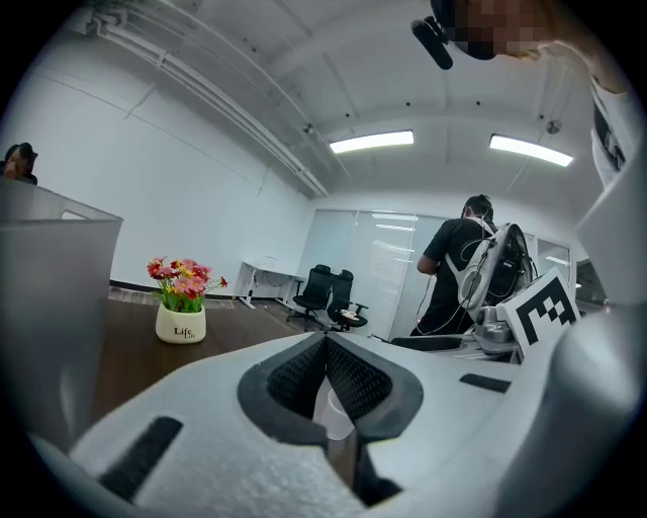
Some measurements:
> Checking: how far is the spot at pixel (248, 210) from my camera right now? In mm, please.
Looks like 2425 mm.
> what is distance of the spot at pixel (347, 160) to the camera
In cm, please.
It's roughly 314.8 cm from the lens.
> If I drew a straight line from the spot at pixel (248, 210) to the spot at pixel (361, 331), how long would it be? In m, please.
approx 2.845 m
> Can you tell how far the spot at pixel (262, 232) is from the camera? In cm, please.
Estimated at 272.1 cm.
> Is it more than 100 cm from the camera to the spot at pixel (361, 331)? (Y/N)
Y
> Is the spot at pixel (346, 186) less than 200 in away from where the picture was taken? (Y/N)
Y
